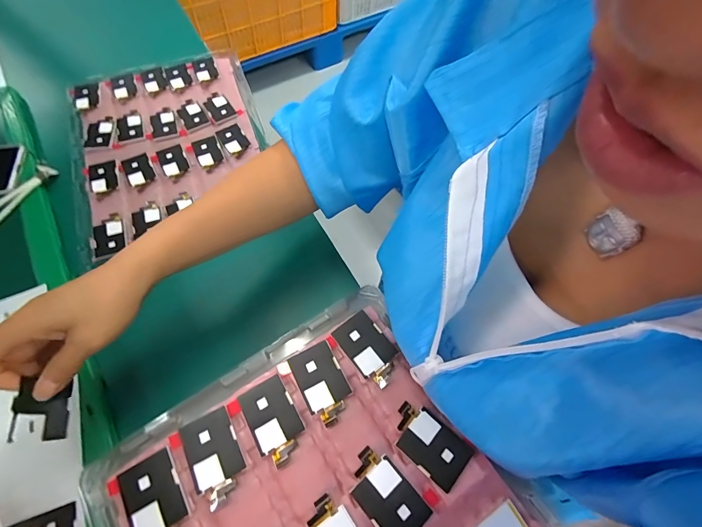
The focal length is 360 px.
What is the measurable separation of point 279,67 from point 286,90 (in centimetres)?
9.4

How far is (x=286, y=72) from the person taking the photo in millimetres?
1550

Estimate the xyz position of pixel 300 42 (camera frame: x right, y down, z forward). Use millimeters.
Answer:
(-207, -911, 1487)

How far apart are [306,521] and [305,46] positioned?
167.3 cm

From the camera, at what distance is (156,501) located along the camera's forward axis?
9.48 inches

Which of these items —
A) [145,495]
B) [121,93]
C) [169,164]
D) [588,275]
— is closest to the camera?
[588,275]

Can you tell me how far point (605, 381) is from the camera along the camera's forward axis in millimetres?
154

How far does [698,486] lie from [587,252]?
110 mm

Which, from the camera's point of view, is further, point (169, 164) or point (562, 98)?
point (169, 164)

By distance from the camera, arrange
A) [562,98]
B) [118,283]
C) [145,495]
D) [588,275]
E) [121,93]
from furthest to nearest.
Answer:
[121,93] > [118,283] > [145,495] > [588,275] > [562,98]

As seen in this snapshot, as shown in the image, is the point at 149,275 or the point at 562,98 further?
the point at 149,275

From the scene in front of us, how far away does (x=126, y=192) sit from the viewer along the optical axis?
0.46 m

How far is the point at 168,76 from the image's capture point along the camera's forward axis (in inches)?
21.40

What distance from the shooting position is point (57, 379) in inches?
10.63

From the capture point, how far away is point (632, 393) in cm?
14.3

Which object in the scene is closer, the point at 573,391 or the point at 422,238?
the point at 573,391

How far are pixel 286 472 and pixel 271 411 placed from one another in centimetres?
4.3

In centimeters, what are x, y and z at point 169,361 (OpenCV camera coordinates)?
(-20.8, 11.3, 41.3)

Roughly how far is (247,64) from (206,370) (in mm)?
1379

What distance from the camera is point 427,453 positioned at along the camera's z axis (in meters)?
0.26

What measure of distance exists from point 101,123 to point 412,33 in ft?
1.49

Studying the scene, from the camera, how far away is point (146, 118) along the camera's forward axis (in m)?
0.51

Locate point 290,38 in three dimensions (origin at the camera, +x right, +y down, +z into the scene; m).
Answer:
(-0.243, -0.909, 1.455)
